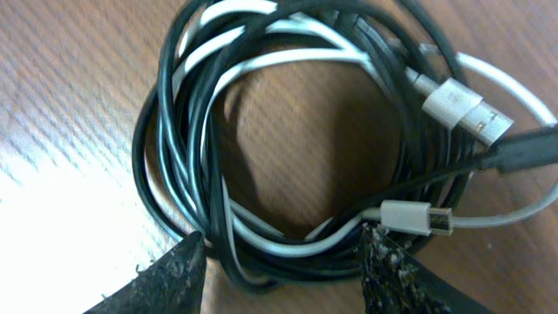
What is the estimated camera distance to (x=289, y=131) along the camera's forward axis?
12.5cm

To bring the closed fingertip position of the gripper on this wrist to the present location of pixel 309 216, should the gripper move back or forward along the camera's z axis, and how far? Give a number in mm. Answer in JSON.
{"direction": "forward", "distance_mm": 30}

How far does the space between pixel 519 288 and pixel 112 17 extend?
23.0 cm

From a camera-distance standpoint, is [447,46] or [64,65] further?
[447,46]

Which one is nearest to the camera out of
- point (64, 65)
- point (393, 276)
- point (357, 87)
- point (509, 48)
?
point (393, 276)

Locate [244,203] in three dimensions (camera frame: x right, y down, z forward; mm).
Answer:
(-13, 20, 119)

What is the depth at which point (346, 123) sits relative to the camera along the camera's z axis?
0.430 ft

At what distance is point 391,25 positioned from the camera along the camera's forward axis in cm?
11.8

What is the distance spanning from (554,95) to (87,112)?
0.236m

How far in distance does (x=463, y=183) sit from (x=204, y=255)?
0.105 m

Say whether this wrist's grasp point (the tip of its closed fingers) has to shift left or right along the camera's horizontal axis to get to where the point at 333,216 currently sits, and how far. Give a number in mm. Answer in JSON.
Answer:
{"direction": "right", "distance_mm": 25}

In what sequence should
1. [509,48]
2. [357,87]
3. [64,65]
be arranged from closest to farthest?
[64,65]
[357,87]
[509,48]

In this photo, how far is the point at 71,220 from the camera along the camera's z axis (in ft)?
0.347

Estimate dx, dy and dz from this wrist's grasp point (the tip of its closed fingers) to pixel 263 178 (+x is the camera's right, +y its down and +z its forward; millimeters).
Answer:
(-5, -25, 27)

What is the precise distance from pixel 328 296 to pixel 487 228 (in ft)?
0.297

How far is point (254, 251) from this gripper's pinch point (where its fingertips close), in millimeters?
13

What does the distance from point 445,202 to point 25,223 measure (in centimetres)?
16.3

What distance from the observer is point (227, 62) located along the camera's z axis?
100mm

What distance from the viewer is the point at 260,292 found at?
11.1cm

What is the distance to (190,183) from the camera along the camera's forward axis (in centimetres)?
9.4

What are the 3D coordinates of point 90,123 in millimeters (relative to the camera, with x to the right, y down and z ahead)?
(-73, -13, 109)

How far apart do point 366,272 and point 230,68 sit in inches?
3.56

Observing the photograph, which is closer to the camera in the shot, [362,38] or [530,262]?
[362,38]

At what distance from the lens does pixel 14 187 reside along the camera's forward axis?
0.103 m

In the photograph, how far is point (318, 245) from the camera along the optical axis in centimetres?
10.9

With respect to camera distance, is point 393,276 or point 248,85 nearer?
point 393,276

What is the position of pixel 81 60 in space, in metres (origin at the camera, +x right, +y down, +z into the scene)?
(-0.077, -0.038, 0.110)
